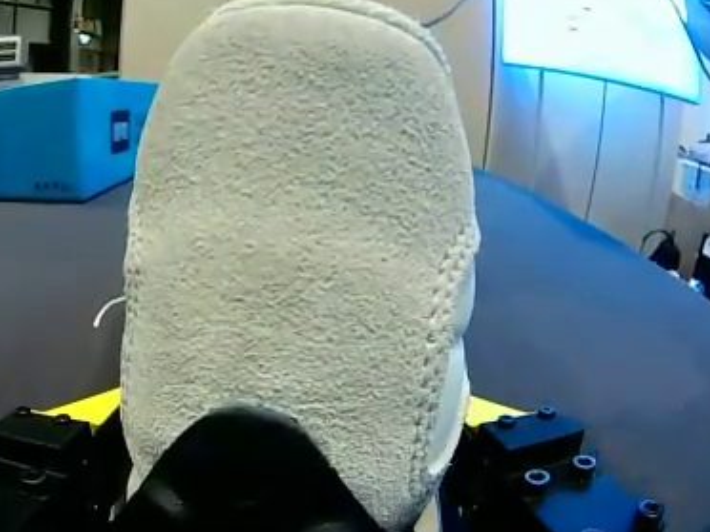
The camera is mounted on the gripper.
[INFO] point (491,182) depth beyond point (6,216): 41 cm
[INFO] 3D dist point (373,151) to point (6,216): 44 cm
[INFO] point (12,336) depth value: 15 cm
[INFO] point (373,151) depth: 6 cm
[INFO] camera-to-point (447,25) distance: 189 cm
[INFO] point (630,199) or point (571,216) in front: point (571,216)
